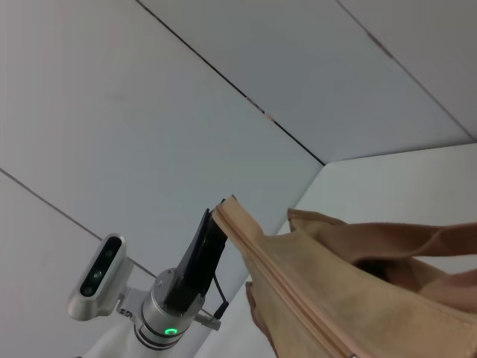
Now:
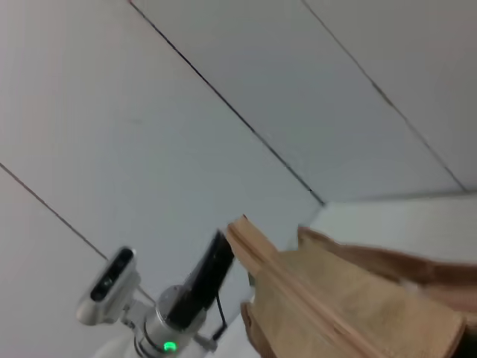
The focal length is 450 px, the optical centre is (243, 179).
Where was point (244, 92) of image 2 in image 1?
[231, 56]
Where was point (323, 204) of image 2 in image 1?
[324, 164]
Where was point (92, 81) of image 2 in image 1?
[68, 61]
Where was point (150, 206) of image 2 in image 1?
[146, 186]
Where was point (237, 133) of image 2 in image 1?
[228, 101]
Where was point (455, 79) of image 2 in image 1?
[459, 21]
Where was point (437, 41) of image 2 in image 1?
out of view
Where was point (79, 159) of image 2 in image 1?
[65, 145]
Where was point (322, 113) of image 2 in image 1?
[315, 71]
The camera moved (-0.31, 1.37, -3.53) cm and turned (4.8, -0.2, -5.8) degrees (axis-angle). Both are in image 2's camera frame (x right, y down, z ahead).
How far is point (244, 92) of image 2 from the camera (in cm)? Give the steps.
Same point in image 1: (231, 56)
Lens distortion: small
With the camera's turn undone = (231, 56) rotated by (-4.8, 0.2, 5.8) degrees = (243, 95)
Shift in y = 95 − 92 = 3 px, too small to triangulate
Depth by eye ≈ 89.7 cm
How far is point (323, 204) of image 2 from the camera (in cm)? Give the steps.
Same point in image 1: (324, 164)
Lens distortion: small
With the camera's turn undone = (324, 164) rotated by (-4.8, 0.2, 5.8) degrees = (325, 210)
Shift in y = 210 − 204 = 6 px, too small to triangulate
Depth by eye ≈ 103.1 cm
